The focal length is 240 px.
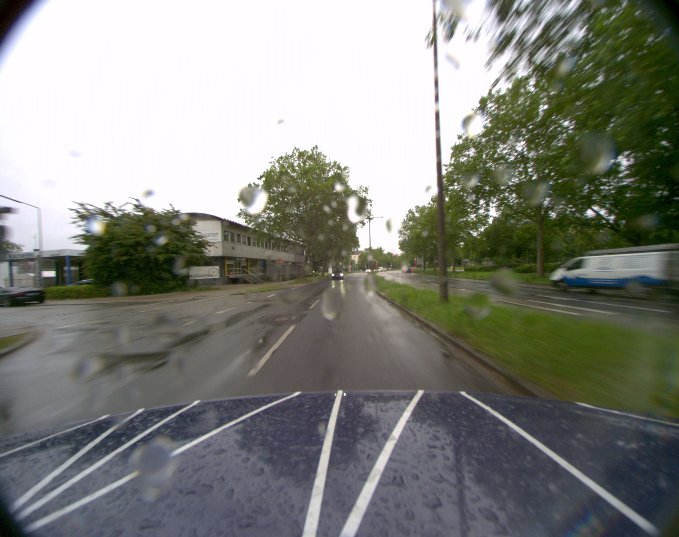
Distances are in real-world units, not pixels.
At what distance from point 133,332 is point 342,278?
3205cm

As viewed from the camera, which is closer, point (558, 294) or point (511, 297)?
point (511, 297)

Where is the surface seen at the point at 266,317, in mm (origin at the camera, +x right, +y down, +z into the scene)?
(-2719, 1671, 8663)

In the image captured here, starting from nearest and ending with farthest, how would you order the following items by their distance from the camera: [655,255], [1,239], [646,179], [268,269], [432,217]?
[1,239] < [655,255] < [646,179] < [432,217] < [268,269]

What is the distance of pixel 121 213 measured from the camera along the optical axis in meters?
22.3

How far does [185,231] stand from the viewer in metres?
23.3

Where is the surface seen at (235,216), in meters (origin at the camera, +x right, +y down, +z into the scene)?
(-11.90, -6.23, 27.06)

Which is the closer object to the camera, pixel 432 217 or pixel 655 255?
pixel 655 255

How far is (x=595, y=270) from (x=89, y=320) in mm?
22377

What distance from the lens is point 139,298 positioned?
18386 millimetres

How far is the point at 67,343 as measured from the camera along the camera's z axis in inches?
236

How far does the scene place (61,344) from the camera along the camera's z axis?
593 cm

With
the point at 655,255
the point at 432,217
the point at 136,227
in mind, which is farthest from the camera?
the point at 432,217

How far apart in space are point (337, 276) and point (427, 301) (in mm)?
29363

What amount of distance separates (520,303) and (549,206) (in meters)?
18.3

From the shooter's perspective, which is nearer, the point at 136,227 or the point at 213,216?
the point at 136,227

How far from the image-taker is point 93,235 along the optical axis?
20.3 metres

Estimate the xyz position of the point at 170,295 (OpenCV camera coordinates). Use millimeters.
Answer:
(-14068, 2021, 19734)

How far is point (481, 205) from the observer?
21.9 meters

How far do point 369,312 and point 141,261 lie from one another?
67.6 feet

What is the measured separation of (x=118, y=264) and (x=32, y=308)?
5.26m

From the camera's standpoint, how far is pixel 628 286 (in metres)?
10.2

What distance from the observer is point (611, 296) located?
11203 mm
